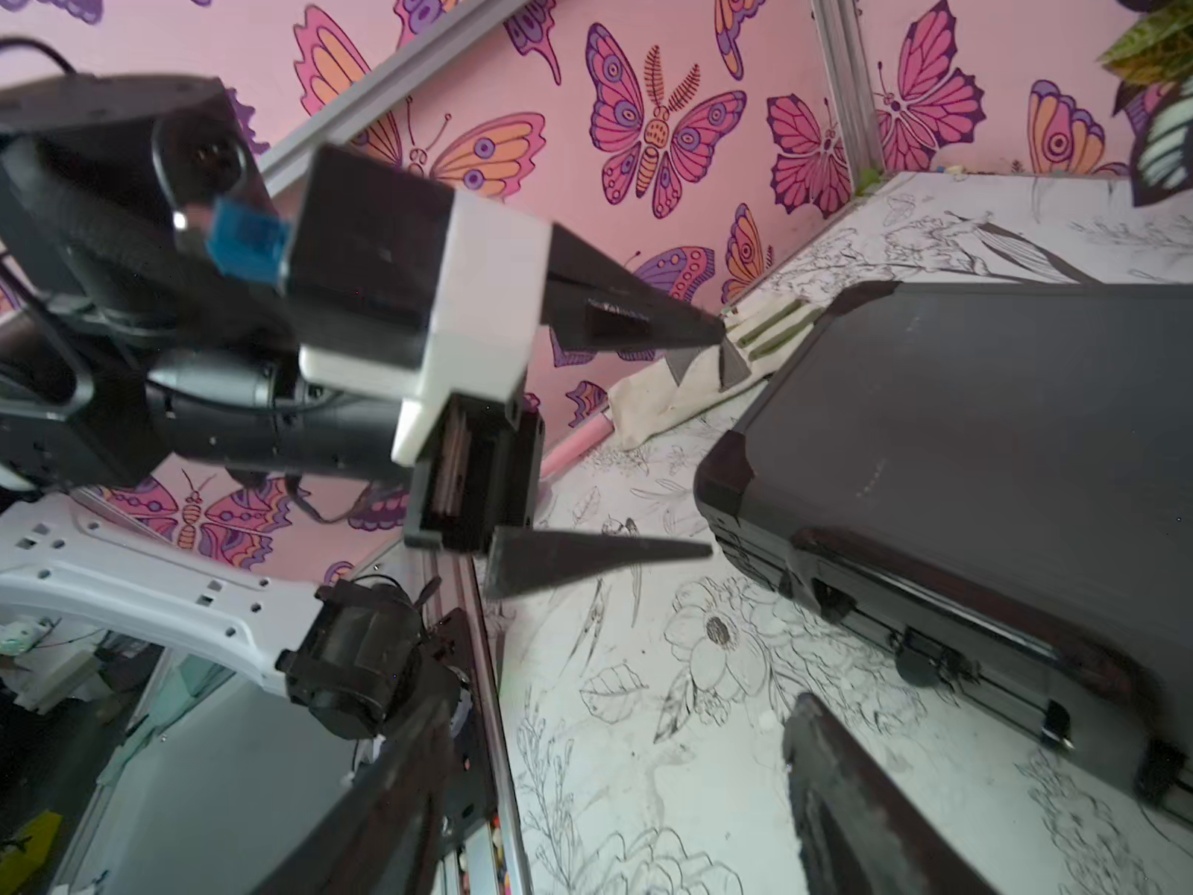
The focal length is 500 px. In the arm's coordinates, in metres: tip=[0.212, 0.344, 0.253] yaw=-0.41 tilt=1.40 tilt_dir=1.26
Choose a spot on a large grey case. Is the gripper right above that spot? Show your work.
Large grey case: pixel (1030, 476)
Where the gripper would land: below the image
Offset right in the image ≈ 0.137 m
Offset up in the image ≈ 0.131 m
Image right, in the arm's axes = (cos(yaw), sin(yaw)) = (cos(-0.41), sin(-0.41)) = (0.917, -0.399)
Image up, in the arm's axes = (-sin(yaw), cos(yaw)) = (0.399, 0.917)
Move = offset right × image right + offset up × image up = 0.137 × (0.917, -0.399) + 0.131 × (0.399, 0.917) = (0.178, 0.065) m
New position = tip + move = (0.212, 0.344) + (0.178, 0.065) = (0.390, 0.409) m
Distance to move = √(0.178² + 0.065²) = 0.189 m
Lined up (within 0.02 m)? 0.189 ≥ 0.02, so no
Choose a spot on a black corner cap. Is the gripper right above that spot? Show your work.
Black corner cap: pixel (722, 473)
Where the gripper would land: below the image
Offset right in the image ≈ 0.000 m
Offset up in the image ≈ 0.199 m
Image right, in the arm's axes = (cos(yaw), sin(yaw)) = (cos(-0.41), sin(-0.41)) = (0.917, -0.399)
Image up, in the arm's axes = (-sin(yaw), cos(yaw)) = (0.399, 0.917)
Move = offset right × image right + offset up × image up = 0.000 × (0.917, -0.399) + 0.199 × (0.399, 0.917) = (0.079, 0.182) m
New position = tip + move = (0.212, 0.344) + (0.079, 0.182) = (0.291, 0.526) m
Distance to move = √(0.079² + 0.182²) = 0.198 m
Lined up (within 0.02 m)? 0.198 ≥ 0.02, so no
